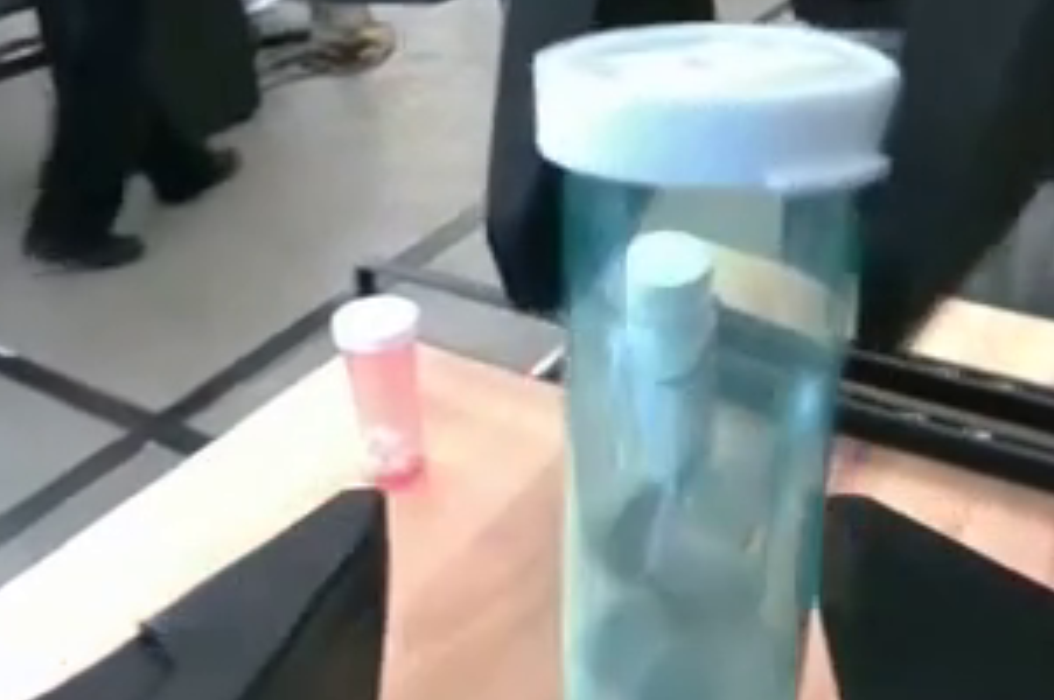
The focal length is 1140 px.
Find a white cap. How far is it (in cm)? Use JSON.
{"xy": [681, 103], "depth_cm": 8.4}
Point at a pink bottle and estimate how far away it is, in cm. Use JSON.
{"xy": [379, 323], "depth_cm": 37.2}
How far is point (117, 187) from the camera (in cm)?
264.2
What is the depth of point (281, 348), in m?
2.36
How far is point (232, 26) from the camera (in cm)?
331.2
